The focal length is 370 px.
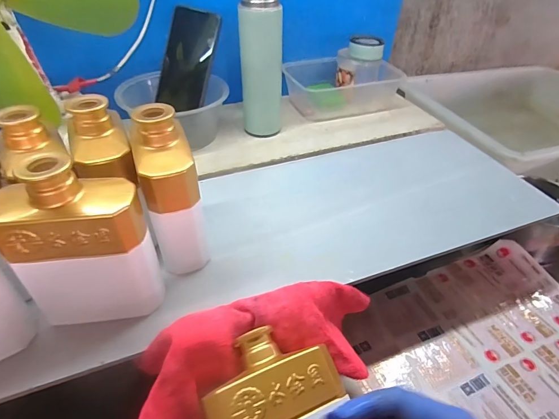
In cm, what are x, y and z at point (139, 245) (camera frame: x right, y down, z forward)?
(-12.1, 3.1, 32.6)

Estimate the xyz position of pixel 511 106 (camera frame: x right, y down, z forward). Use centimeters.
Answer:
(62.3, -27.7, 97.0)

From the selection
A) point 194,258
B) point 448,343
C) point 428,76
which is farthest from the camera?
point 428,76

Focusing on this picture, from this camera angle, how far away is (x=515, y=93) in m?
0.973

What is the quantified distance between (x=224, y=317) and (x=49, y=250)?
0.496ft

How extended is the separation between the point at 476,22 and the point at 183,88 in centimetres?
70.5

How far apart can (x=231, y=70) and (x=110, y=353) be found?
1.624 feet

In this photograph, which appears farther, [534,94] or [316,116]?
[534,94]

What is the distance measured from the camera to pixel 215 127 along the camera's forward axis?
60.9 centimetres

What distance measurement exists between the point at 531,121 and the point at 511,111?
68 mm

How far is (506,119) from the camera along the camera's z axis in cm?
94.2

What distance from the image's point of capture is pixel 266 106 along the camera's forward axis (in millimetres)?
594

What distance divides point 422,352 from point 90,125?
18.13 inches

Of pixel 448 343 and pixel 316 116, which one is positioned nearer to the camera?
pixel 448 343

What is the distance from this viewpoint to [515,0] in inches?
33.06

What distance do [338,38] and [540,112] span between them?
24.83 inches

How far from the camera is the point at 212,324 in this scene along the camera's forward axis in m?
0.328

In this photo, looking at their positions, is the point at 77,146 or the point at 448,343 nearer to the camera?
the point at 77,146

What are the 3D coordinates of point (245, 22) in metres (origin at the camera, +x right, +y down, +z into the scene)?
(-0.048, -0.266, 0.529)

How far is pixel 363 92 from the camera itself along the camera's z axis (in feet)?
2.307

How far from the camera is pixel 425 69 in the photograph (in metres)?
0.871

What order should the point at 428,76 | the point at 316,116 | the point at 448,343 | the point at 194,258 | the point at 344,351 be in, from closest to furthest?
1. the point at 344,351
2. the point at 194,258
3. the point at 448,343
4. the point at 316,116
5. the point at 428,76

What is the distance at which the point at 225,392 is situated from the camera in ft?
0.940
